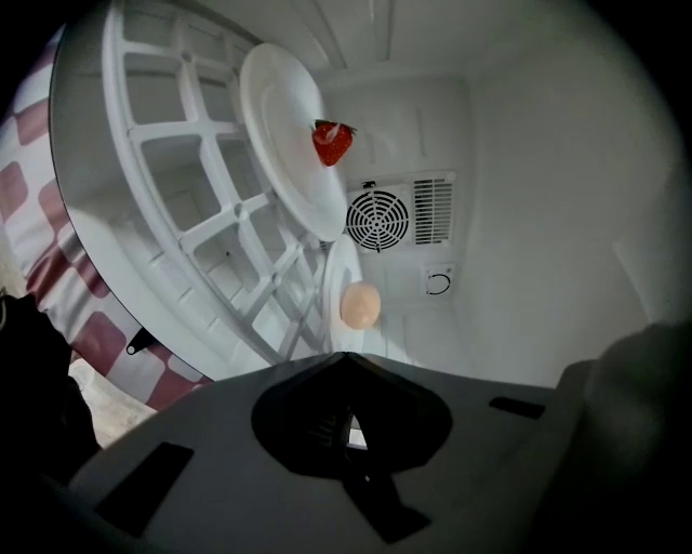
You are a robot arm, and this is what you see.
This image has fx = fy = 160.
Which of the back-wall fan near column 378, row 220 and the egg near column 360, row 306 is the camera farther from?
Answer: My answer is the back-wall fan.
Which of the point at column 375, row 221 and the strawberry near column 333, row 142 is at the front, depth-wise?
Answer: That's the strawberry near column 333, row 142.
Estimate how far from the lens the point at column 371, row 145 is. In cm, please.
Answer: It's roughly 14.9 centimeters from the lens.
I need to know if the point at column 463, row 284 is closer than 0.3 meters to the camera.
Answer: yes
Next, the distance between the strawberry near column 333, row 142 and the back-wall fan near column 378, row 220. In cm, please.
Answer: Just about 10.8 centimeters.
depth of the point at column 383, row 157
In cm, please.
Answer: Close to 15.5 centimeters.
